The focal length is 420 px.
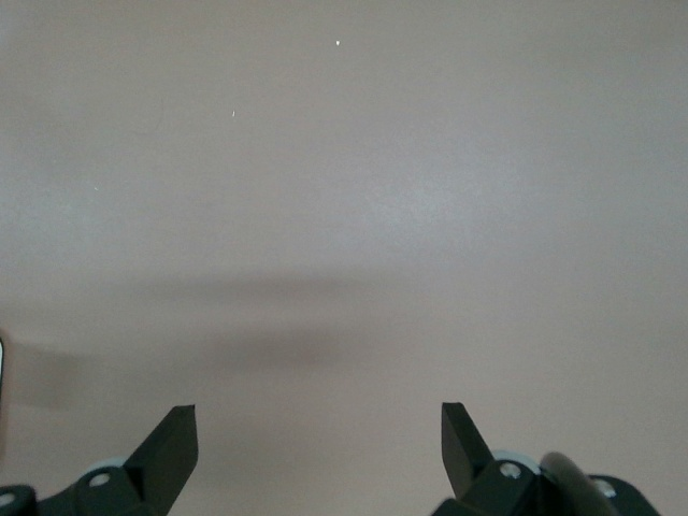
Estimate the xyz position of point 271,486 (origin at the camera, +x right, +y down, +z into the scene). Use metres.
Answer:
(-0.101, 0.304, 0.554)

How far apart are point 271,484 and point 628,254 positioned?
548 millimetres

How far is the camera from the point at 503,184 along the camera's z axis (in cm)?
51.5

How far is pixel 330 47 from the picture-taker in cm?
51.4

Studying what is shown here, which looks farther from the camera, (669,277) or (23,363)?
(23,363)

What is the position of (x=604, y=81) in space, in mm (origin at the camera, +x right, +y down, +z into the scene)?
(314, -217, 501)

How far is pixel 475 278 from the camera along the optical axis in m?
0.52

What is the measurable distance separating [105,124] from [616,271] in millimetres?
675

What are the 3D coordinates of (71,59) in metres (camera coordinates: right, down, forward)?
(-0.354, -0.257, 0.529)

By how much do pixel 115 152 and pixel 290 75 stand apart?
24.7 cm

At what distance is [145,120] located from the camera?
1.739ft

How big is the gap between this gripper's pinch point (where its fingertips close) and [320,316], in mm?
373

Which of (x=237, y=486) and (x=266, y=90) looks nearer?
(x=266, y=90)

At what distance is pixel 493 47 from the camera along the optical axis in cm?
50.5

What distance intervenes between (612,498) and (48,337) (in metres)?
0.65

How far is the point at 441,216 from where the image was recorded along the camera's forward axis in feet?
1.71

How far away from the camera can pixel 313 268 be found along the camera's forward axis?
1.746ft

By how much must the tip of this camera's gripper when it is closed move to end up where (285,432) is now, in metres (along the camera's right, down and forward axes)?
(-0.070, 0.169, 0.384)

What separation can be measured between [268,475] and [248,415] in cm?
8.6

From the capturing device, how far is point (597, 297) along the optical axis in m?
0.52

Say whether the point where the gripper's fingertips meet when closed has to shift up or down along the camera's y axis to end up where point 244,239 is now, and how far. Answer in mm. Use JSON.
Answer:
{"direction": "up", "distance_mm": 86}

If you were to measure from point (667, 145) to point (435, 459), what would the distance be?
0.49 meters

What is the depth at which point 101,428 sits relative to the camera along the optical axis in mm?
559

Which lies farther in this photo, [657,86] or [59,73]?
[59,73]

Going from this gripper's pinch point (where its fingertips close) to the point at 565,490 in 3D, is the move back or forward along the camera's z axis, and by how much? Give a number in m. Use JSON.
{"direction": "back", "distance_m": 0.062}
